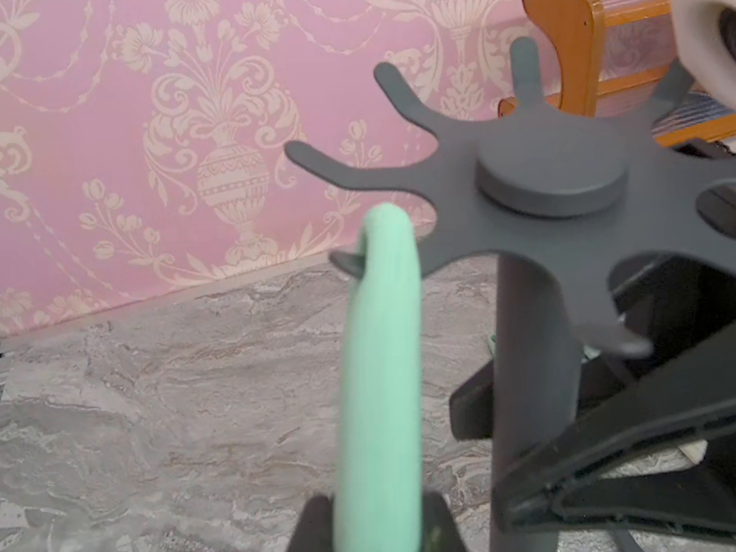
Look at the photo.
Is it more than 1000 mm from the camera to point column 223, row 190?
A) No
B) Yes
A) No
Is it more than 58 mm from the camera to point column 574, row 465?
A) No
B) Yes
B) Yes
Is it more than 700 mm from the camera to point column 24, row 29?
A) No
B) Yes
A) No
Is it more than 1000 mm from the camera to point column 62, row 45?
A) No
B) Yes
A) No
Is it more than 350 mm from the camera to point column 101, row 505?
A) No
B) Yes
B) Yes
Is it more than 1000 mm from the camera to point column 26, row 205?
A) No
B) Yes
A) No
